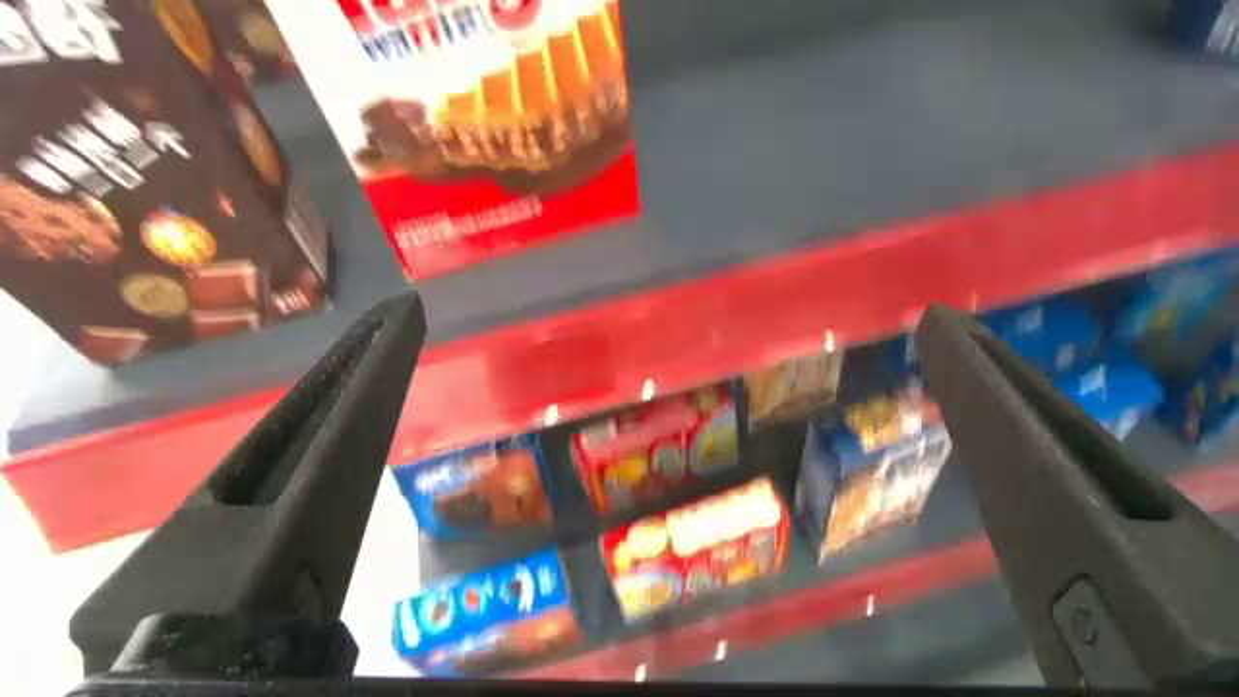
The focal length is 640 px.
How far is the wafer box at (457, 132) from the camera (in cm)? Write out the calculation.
Actual span: about 10.9 cm
Endpoints: (349, 141), (631, 120)
Span in the image = sqrt((631 - 349)^2 + (141 - 120)^2) = 283 px
Depth = focal length * actual span / span in the image = 640 * 10.9 / 283 = 24.7 cm
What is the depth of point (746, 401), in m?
0.619
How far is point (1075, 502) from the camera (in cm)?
7.9
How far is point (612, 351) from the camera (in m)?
0.250
